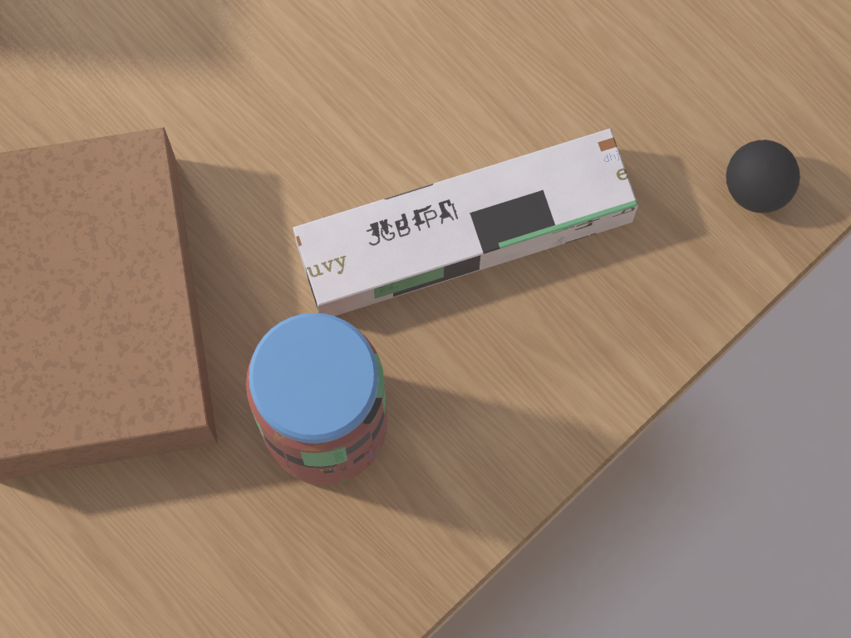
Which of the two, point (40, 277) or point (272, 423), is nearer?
point (272, 423)

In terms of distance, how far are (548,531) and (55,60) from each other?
0.786 m

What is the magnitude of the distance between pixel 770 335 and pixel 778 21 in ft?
2.322

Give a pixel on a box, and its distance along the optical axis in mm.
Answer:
[465, 223], 1249 mm

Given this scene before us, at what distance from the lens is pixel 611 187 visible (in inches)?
49.36

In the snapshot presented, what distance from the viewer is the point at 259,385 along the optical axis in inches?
44.37

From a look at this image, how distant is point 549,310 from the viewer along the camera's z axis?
1.277m

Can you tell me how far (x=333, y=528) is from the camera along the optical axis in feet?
4.107

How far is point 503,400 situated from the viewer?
49.87 inches

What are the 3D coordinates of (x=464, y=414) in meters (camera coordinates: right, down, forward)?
(0.021, 0.052, 1.265)

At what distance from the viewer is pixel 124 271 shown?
1.219 meters

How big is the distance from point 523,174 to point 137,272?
0.212 metres

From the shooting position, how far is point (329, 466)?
1191mm

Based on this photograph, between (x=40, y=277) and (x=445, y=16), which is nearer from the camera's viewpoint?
(x=40, y=277)

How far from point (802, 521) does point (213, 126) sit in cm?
83.3

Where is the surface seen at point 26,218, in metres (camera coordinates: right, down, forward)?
(-0.209, -0.053, 1.225)

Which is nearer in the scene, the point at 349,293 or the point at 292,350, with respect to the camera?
the point at 292,350

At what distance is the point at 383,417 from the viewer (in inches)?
47.04
